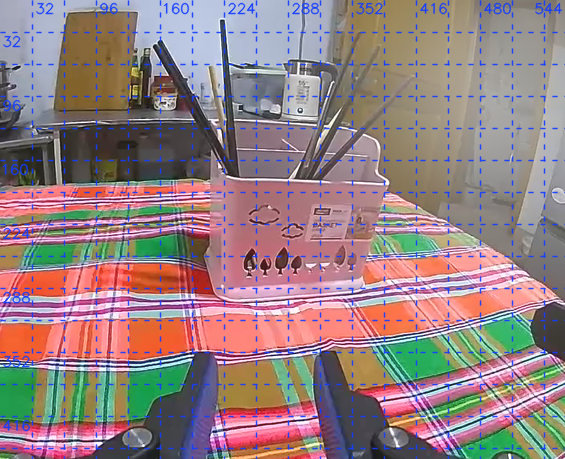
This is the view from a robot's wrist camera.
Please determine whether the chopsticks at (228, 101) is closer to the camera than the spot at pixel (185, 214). Yes
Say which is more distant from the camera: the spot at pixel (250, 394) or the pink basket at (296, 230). pink basket at (296, 230)
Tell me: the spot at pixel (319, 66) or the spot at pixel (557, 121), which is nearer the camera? spot at pixel (319, 66)
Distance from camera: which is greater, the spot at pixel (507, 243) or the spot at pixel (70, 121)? spot at pixel (507, 243)
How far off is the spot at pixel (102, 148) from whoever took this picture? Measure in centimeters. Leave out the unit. 146.1
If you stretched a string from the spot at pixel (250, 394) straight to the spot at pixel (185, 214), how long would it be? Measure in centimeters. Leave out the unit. 28.4
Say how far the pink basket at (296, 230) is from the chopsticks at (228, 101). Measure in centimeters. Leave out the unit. 12.1
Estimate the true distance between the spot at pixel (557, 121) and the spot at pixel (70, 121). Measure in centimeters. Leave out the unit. 305.2
